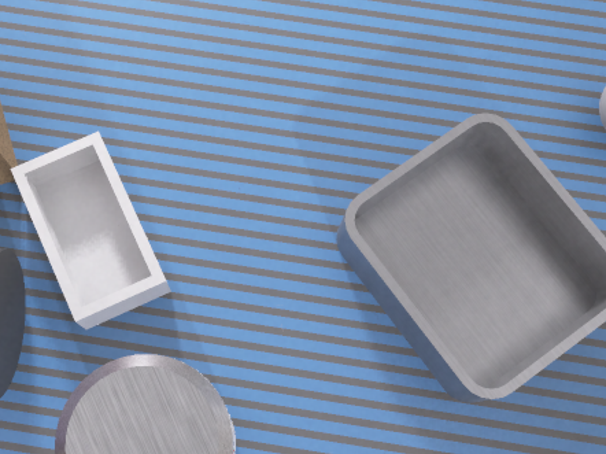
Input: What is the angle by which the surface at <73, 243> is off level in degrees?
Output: 0 deg
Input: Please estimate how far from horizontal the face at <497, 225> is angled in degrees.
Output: 0 deg
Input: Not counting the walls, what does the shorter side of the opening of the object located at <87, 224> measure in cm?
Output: 3.4 cm
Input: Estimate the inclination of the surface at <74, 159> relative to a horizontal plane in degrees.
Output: 89 deg
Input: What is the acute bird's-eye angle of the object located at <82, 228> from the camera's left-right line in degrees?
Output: 64 deg
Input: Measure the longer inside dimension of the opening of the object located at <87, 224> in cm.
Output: 6.9 cm
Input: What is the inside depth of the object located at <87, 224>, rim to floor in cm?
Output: 2.0 cm
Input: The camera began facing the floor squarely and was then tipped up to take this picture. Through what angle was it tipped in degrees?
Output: 16 deg
